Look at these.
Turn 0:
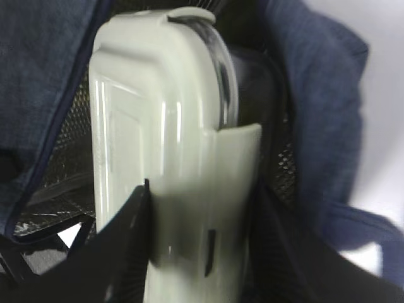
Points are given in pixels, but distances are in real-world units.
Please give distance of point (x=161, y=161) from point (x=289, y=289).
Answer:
~0.053 metres
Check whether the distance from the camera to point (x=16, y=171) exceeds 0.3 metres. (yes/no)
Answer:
No
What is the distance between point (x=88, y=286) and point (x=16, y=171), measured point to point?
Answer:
~0.157 metres
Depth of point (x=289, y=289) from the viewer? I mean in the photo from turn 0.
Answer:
~0.068 metres
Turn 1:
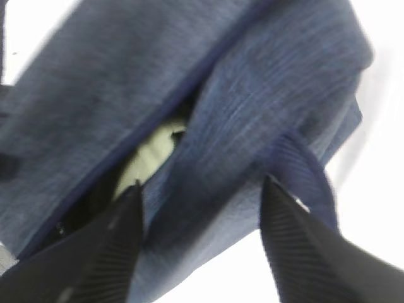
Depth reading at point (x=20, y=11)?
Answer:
~0.395 metres
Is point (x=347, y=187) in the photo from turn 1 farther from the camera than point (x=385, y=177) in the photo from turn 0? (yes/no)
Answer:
Yes
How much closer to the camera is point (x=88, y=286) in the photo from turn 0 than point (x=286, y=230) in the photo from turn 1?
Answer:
0.032 metres
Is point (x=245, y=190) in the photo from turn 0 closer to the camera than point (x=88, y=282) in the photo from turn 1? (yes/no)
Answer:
No
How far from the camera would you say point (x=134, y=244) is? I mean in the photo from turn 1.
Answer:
~0.107 metres
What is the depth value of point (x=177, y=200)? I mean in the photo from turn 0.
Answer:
~0.101 metres
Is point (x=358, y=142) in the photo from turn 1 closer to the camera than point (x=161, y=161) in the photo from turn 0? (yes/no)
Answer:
No
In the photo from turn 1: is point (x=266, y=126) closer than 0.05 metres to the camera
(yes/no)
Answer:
No
